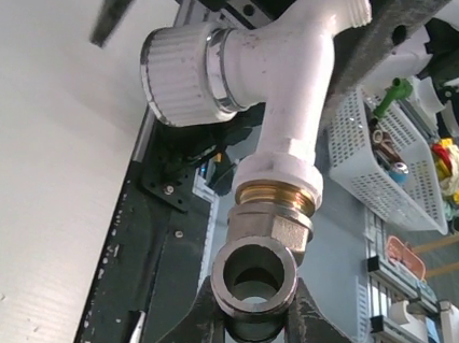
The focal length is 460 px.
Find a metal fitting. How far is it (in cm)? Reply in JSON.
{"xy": [253, 271], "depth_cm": 11.6}
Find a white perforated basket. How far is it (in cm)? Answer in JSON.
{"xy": [405, 203], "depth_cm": 90.8}
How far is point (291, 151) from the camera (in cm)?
13.7
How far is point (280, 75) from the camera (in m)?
0.152
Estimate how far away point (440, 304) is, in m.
1.037
